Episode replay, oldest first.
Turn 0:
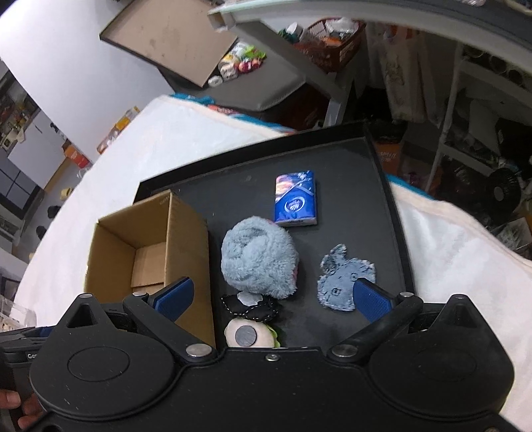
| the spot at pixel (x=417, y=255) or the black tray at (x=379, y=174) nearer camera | the spot at pixel (x=417, y=255) |
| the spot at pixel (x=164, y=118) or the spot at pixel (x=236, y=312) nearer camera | the spot at pixel (x=236, y=312) |
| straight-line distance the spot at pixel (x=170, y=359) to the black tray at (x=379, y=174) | 31.2cm |
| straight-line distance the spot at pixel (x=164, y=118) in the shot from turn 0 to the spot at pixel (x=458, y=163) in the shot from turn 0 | 86.0cm |
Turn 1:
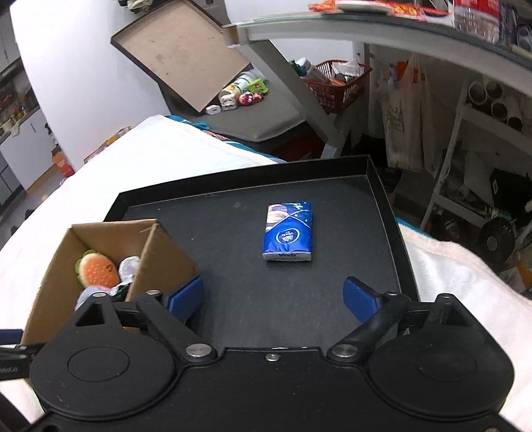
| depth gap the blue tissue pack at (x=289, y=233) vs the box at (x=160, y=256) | 7.0cm |
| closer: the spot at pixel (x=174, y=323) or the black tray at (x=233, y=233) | the spot at pixel (x=174, y=323) |
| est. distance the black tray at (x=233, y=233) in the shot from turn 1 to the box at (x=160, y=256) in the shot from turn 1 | 12.3cm |
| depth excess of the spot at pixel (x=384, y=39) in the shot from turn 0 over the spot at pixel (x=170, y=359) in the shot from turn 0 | 36.0cm |
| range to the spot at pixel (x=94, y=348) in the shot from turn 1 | 4.7cm |
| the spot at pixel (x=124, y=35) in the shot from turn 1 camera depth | 49.4cm |
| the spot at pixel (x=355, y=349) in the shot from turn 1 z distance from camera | 5.6cm |
